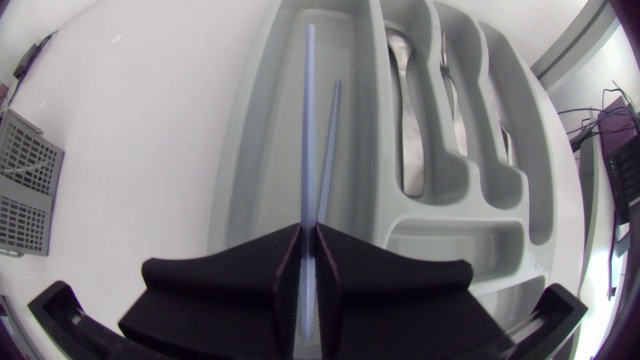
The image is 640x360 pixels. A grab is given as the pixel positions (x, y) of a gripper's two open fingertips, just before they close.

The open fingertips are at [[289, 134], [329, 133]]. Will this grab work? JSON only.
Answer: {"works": false, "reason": "misses"}

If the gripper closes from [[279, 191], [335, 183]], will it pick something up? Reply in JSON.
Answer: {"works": true}

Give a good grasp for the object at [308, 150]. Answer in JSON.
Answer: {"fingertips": [[284, 166], [330, 166]]}

